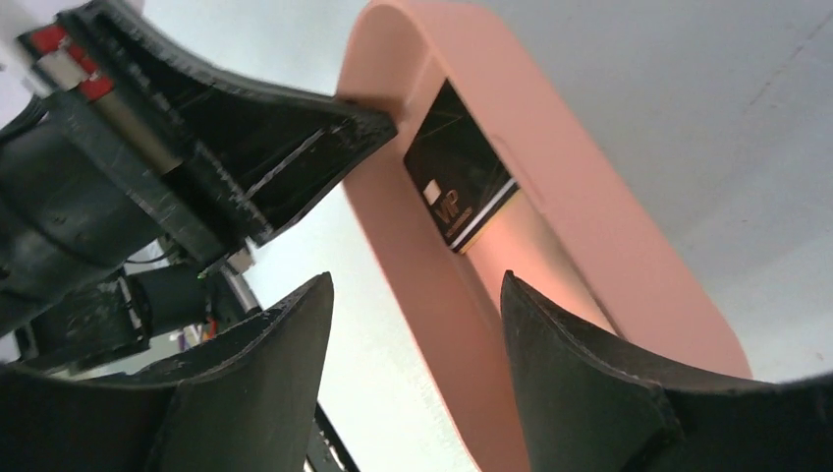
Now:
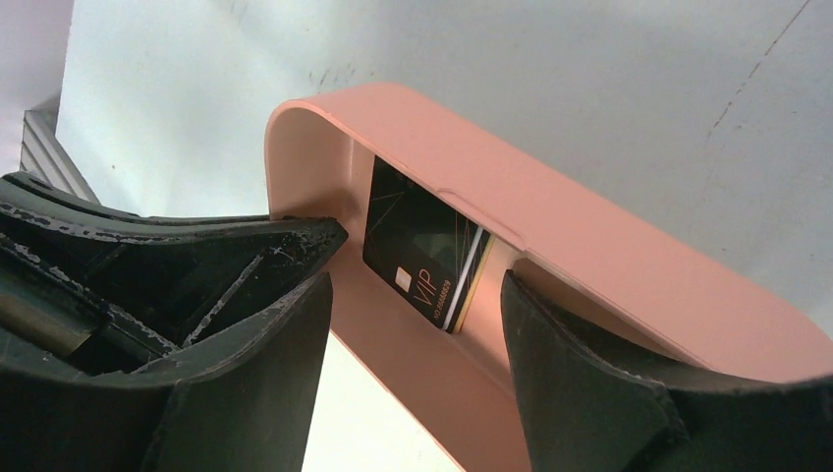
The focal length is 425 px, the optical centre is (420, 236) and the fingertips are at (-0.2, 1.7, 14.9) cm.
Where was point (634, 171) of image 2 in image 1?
[669, 143]
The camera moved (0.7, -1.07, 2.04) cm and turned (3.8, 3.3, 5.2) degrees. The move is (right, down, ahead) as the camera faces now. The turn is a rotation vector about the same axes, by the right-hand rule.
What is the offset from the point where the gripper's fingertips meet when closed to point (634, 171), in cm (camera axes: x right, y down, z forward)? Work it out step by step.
Match in image 1: (669, 143)
Lens distortion: small, but the shift is too small to rely on once the turn is undone
Estimated depth ≈ 16.3 cm
Right of the camera = (x − centre x) × depth / focal length = (634 − 420) × 16.3 / 425 = 8.2 cm
Down from the camera = (y − centre y) × depth / focal length = (171 − 236) × 16.3 / 425 = -2.5 cm
Offset = (right, down, depth) − fingertips = (8.2, -2.5, 16.3) − (-0.2, 1.7, 14.9) = (8.4, -4.2, 1.4) cm
Would closing now pinch that exact spot? no
